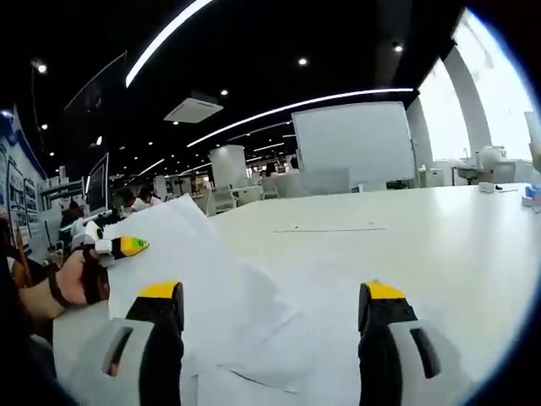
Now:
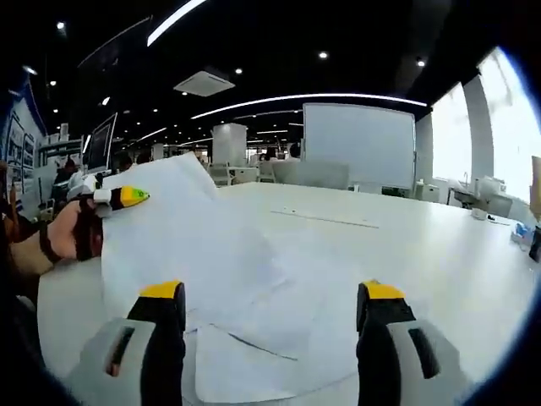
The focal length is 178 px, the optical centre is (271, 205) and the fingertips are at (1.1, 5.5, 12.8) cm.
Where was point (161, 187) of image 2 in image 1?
[159, 233]
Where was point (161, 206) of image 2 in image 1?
[160, 252]
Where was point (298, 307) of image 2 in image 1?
[301, 336]
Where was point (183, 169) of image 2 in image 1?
[179, 212]
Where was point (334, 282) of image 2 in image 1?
[340, 301]
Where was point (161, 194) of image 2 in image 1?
[160, 240]
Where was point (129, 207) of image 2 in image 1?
[131, 256]
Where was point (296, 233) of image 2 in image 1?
[298, 252]
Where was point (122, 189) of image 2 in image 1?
[121, 239]
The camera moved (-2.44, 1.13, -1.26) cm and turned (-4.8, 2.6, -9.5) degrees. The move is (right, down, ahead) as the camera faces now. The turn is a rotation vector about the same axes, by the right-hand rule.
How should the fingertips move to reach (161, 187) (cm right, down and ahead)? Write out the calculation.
Same point in image 1: (159, 233)
Lens distortion: too large to triangulate
Depth: about 24.3 cm
Right of the camera: about -17.3 cm
Down from the camera: about -2.9 cm
From the fingertips = (right, down, depth) - fingertips = (-17.3, -2.9, 24.3) - (1.1, 5.5, 12.8) = (-18.4, -8.4, 11.5) cm
Would closing now pinch that exact spot? no
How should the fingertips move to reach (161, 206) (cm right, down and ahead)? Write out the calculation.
Same point in image 1: (160, 252)
Lens distortion: too large to triangulate
Depth: about 22.4 cm
Right of the camera: about -16.0 cm
Down from the camera: about 0.2 cm
From the fingertips = (right, down, depth) - fingertips = (-16.0, 0.2, 22.4) - (1.1, 5.5, 12.8) = (-17.1, -5.3, 9.6) cm
Would closing now pinch that exact spot? no
